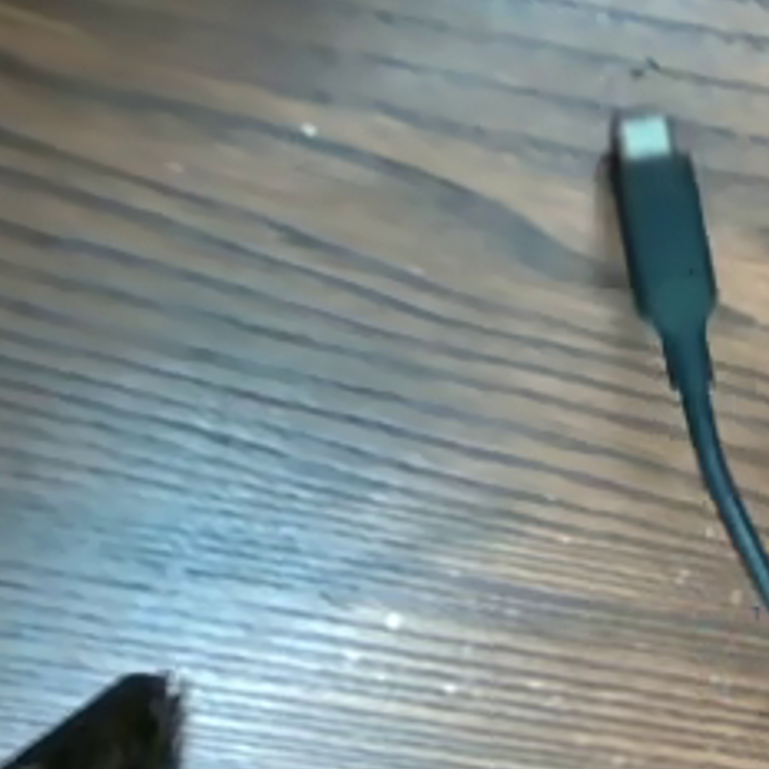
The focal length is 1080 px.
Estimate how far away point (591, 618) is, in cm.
19.8
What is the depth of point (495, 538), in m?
0.187
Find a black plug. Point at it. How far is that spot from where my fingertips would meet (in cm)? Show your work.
Where the fingertips would meet: pixel (486, 737), depth ~ 9.5 cm
Black plug: pixel (651, 170), depth ~ 16.2 cm
Ahead = object depth - fingertip depth = 16.2 - 9.5 = 6.7 cm
Right of the fingertips ~ 2.4 cm
Down from the fingertips ~ -6.2 cm
Total distance = sqrt(ahead**2 + right**2 + down**2) = sqrt(6.7**2 + 2.4**2 + (-6.2)**2) = 9.4 cm
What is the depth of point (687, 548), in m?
0.195
